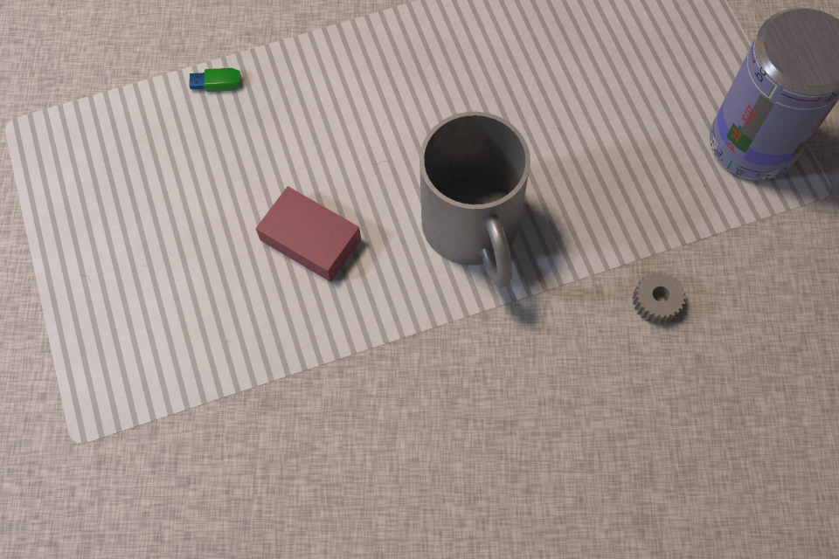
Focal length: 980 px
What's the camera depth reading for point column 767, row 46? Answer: Looks like 61.9 cm.
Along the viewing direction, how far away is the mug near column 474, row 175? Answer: Roughly 71.7 cm from the viewpoint.
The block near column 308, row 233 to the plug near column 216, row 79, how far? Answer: 15.6 cm or so.
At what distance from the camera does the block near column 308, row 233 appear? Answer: Its depth is about 68.7 cm.
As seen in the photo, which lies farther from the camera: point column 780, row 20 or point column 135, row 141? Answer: It would be point column 135, row 141.
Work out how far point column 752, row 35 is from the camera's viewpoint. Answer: Depth: 76.9 cm.
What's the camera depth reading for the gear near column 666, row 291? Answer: The gear near column 666, row 291 sits about 67.8 cm away.
